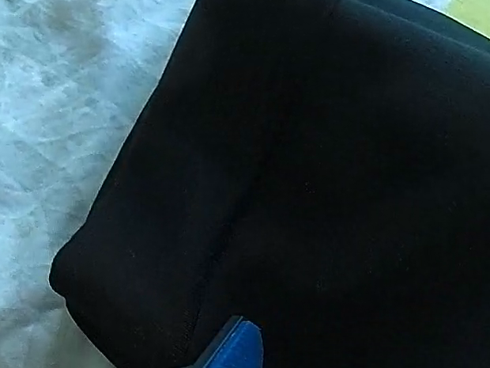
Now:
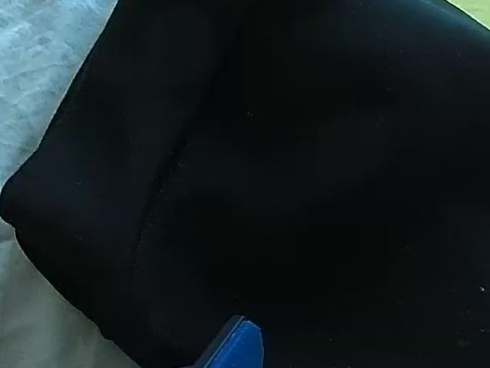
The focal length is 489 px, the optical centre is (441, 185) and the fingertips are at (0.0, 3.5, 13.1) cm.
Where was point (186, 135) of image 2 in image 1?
[241, 207]
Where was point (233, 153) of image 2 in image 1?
[293, 225]
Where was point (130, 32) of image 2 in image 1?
[180, 92]
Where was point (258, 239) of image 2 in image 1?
[319, 314]
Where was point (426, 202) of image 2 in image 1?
out of view
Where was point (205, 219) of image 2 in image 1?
[263, 292]
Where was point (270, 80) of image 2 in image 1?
[332, 149]
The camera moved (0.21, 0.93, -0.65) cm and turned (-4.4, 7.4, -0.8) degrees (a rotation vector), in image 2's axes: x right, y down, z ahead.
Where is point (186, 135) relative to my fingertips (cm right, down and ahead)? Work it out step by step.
Same point in image 1: (241, 207)
Lens distortion: too large to triangulate
Depth ≈ 12.7 cm
Right of the camera ≈ -7.4 cm
Down from the camera ≈ -1.5 cm
Offset = (right, down, depth) - fingertips = (-7.4, -1.5, 12.7) - (0.0, 3.5, 13.1) = (-7.4, -5.0, -0.4) cm
Between the fingers? no
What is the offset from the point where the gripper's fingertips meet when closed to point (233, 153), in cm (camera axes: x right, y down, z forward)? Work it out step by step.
Same point in image 1: (293, 225)
Lens distortion: large, but it mostly cancels out here
With the camera's turn undone = (293, 225) rotated by (4.4, -7.4, 0.8) degrees = (221, 186)
Parallax in y = 186 - 153 = 33 px
Pixels from centre = 186 - 185 = 1 px
Depth = (focal length × move down - pixels from centre × move ahead) / parallax = (489 × 0.93 - 1 × (-0.65)) / 33 = (454.77 - (-0.65)) / 33 = 455.42 / 33 = 13.8 cm
Right of the camera ≈ -6.3 cm
Down from the camera ≈ -1.0 cm
Offset = (right, down, depth) - fingertips = (-6.3, -1.0, 13.8) - (0.0, 3.5, 13.1) = (-6.3, -4.5, 0.7) cm
Between the fingers? no
